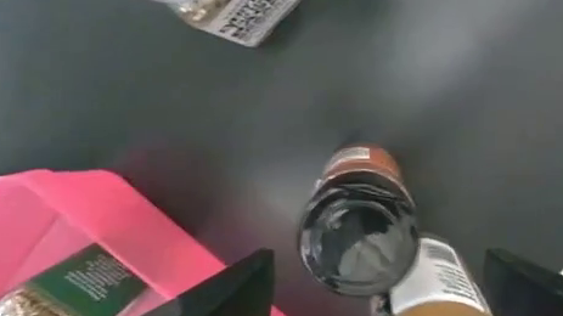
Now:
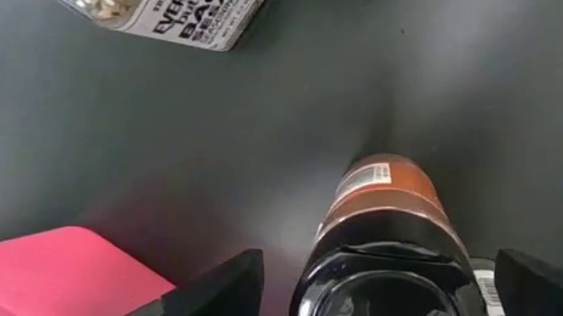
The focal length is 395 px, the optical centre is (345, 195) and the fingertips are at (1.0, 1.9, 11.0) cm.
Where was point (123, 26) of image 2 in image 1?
[204, 26]
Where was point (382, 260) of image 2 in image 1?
[360, 196]
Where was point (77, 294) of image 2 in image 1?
[114, 219]
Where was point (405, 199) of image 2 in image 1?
[379, 168]
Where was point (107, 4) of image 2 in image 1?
[201, 12]
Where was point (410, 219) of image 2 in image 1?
[381, 177]
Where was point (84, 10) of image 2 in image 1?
[181, 14]
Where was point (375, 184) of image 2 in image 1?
[357, 159]
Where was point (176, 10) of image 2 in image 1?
[237, 18]
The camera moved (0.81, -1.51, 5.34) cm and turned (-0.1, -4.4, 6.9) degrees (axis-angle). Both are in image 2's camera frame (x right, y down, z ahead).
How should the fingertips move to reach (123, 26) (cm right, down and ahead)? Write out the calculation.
Match in image 1: (204, 26)
Lens distortion: small
With the camera's turn undone = (204, 26) rotated by (0.1, 4.4, -6.9) degrees = (219, 45)
Parallax in x = 219 - 123 = 96 px
Pixels from centre = 219 - 345 = -126 px
Depth = (focal length * move right - pixels from centre * move ahead) / parallax = (395 * 0.81 - (-126) * 5.34) / 96 = (319.95 - (-672.84)) / 96 = 992.79 / 96 = 10.3 cm
Right of the camera = (x - centre x) * depth / focal length = (123 - 345) * 10.3 / 395 = -5.8 cm
Down from the camera = (y - centre y) * depth / focal length = (26 - 195) * 10.3 / 395 = -4.4 cm
Offset = (right, down, depth) - fingertips = (-5.8, -4.4, 10.3) - (1.0, 1.9, 11.0) = (-6.8, -6.3, -0.7) cm
Between the fingers? no
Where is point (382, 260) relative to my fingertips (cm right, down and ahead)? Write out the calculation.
Match in image 1: (360, 196)
Lens distortion: small
With the camera's turn undone = (360, 196) rotated by (0.1, 4.4, -6.9) degrees = (390, 192)
Parallax in y = 192 - 260 = -68 px
Pixels from centre = 192 - 195 = -3 px
Depth = (focal length * move down - pixels from centre * move ahead) / parallax = (395 * (-1.51) - (-3) * 5.34) / (-68) = (-596.45 - (-16.02)) / (-68) = -580.43 / (-68) = 8.5 cm
Right of the camera = (x - centre x) * depth / focal length = (382 - 345) * 8.5 / 395 = 0.8 cm
Down from the camera = (y - centre y) * depth / focal length = (260 - 195) * 8.5 / 395 = 1.4 cm
Offset = (right, down, depth) - fingertips = (0.8, 1.4, 8.5) - (1.0, 1.9, 11.0) = (-0.2, -0.5, -2.5) cm
Between the fingers? maybe
